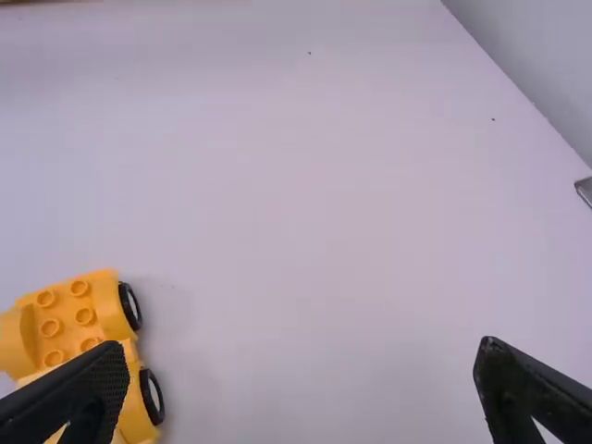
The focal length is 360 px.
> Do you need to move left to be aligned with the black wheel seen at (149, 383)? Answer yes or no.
Yes
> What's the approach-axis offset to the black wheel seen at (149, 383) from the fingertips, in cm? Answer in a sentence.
Looking down the gripper's axis, the fingertips are behind the black wheel seen at (149, 383) by 5 cm.
